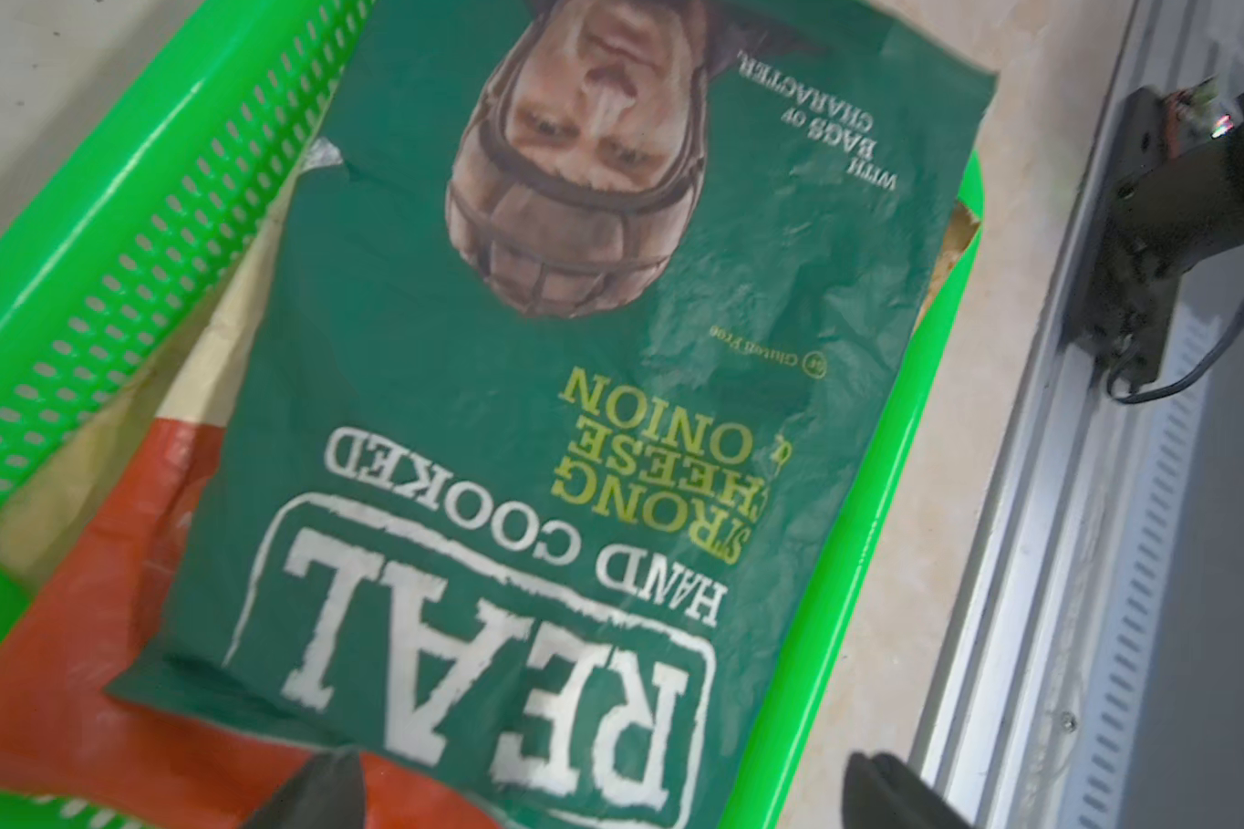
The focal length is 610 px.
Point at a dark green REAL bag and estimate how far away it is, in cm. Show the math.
Pixel: (615, 241)
Edges: (277, 267), (852, 480)
Apparent span = √((852 − 277)² + (480 − 267)²) = 613 px
True span ≈ 17.2 cm
Distance = focal length × true span / apparent span = 610 × 17.2 / 613 = 17.1 cm
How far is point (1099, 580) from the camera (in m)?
0.36
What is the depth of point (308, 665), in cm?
15.4
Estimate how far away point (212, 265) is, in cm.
20.0
